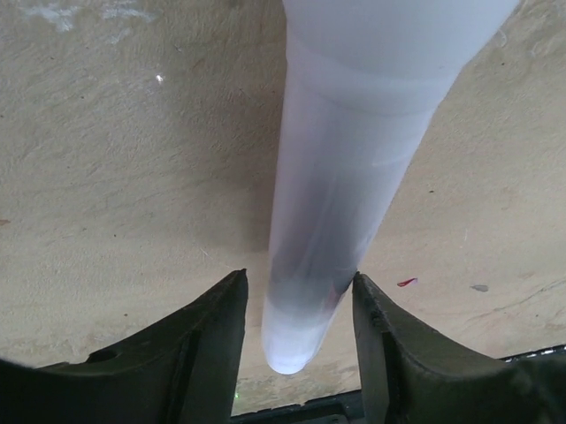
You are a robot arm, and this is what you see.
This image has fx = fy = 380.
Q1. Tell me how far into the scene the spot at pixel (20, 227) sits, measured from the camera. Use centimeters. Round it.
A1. 14 cm

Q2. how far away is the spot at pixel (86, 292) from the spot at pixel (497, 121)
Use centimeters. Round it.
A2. 18 cm

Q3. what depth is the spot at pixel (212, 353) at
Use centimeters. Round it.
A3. 10 cm

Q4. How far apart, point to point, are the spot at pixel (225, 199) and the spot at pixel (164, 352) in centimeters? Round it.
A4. 7 cm

